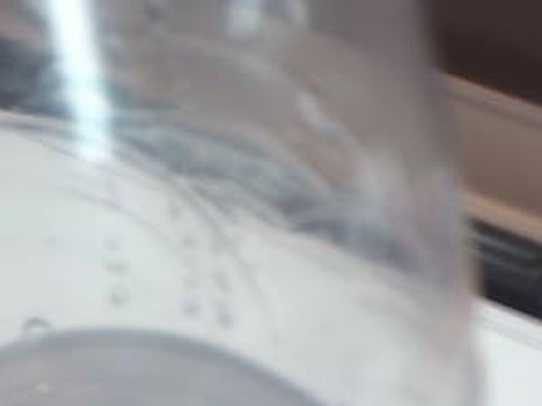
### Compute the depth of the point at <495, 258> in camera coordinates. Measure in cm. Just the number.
41.6

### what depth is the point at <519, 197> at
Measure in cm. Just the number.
45.5

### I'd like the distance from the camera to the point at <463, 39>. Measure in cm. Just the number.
45.1

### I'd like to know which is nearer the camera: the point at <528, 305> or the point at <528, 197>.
point at <528, 305>

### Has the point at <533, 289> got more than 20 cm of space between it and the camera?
yes

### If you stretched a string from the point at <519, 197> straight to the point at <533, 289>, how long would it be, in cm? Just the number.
6.9

